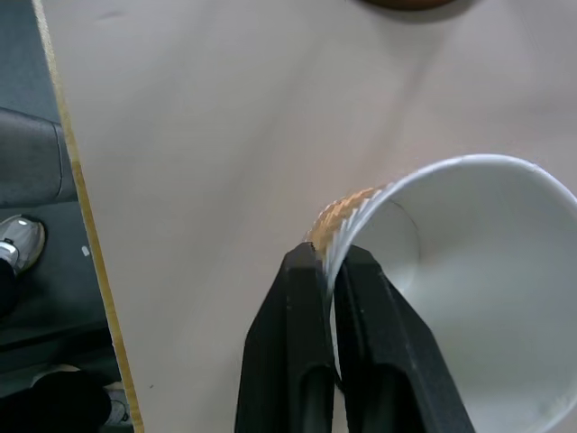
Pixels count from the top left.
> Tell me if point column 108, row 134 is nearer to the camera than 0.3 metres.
yes
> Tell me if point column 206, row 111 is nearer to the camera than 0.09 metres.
no
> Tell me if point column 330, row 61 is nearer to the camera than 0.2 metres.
yes
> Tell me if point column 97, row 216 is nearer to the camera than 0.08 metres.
no
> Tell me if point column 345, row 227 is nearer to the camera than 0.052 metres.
no
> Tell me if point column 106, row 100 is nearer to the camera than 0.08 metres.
no
